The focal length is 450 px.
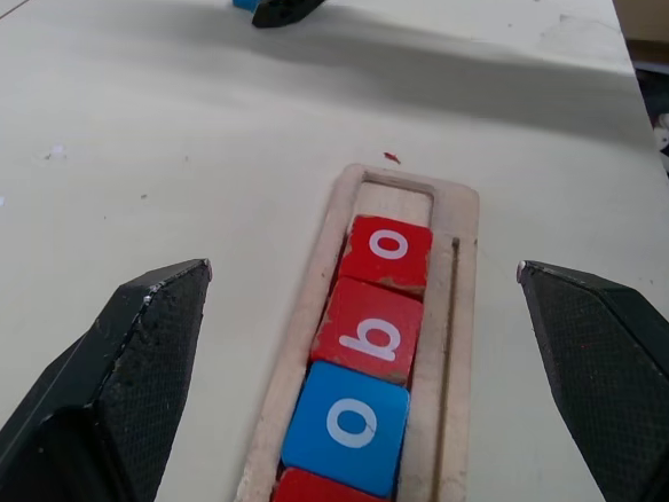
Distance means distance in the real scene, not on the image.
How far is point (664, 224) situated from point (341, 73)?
0.574ft

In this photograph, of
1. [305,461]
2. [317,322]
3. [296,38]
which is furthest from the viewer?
[296,38]

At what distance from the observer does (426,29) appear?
28.8 cm

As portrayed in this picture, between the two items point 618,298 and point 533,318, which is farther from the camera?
point 533,318

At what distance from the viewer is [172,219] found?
0.607ft

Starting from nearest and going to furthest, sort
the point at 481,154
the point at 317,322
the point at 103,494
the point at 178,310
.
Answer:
the point at 103,494 → the point at 178,310 → the point at 317,322 → the point at 481,154

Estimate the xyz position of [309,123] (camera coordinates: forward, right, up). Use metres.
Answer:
(0.226, -0.012, 0.064)

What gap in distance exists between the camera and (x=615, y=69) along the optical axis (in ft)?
0.920

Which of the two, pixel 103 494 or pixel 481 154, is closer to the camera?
pixel 103 494

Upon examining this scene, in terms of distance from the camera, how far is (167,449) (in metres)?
0.077

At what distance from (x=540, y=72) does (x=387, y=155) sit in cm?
12.9

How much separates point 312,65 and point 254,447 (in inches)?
8.11

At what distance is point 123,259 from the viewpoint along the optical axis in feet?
0.562

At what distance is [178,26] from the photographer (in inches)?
10.57

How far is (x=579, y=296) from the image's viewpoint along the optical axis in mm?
83

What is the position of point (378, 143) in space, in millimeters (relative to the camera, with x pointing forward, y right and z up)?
(219, 21, 52)

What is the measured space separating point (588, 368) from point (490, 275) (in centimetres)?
10.1

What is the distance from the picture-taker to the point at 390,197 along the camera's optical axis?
0.648ft

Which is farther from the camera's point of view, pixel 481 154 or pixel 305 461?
pixel 481 154

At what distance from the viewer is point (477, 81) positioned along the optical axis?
0.256m

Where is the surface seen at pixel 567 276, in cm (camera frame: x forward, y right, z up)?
(8.8, 4.5, -0.5)

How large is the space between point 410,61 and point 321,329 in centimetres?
18.6

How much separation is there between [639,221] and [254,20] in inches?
9.24
